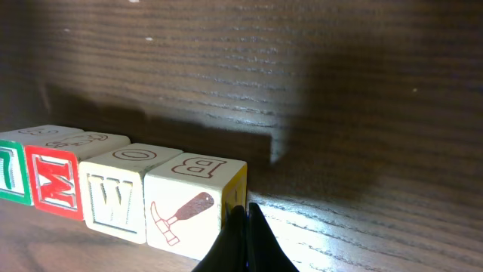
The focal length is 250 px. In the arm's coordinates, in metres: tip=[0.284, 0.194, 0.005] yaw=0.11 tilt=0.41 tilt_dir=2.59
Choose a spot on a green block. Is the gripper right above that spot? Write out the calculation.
Green block: at (16, 193)
Spot straight below the gripper: (250, 206)
Gap right in the image ≈ -0.106 m
Gap up in the image ≈ 0.004 m
Image right, in the arm's axes = (cos(yaw), sin(yaw)) = (cos(0.11), sin(0.11)) = (0.994, 0.110)
Image up, in the arm's axes = (-sin(yaw), cos(yaw)) = (-0.110, 0.994)
Move = gap right · image right + gap up · image up = -0.106 · (0.994, 0.110) + 0.004 · (-0.110, 0.994) = (-0.106, -0.008) m
Target = tip + move = (0.284, 0.194) + (-0.106, -0.008) = (0.178, 0.186) m
Distance to move = √((-0.106)² + (-0.008)²) = 0.106 m
Lined up (within 0.02 m)? 0.106 ≥ 0.02, so no
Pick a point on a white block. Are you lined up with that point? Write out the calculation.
White block: at (113, 172)
Spot straight below the gripper: (250, 206)
Gap right in the image ≈ -0.043 m
Gap up in the image ≈ 0.022 m
Image right, in the arm's axes = (cos(yaw), sin(yaw)) = (cos(0.11), sin(0.11)) = (0.994, 0.110)
Image up, in the arm's axes = (-sin(yaw), cos(yaw)) = (-0.110, 0.994)
Move = gap right · image right + gap up · image up = -0.043 · (0.994, 0.110) + 0.022 · (-0.110, 0.994) = (-0.045, 0.017) m
Target = tip + move = (0.284, 0.194) + (-0.045, 0.017) = (0.239, 0.211) m
Distance to move = √((-0.045)² + 0.017²) = 0.048 m
Lined up (within 0.02 m)? 0.048 ≥ 0.02, so no
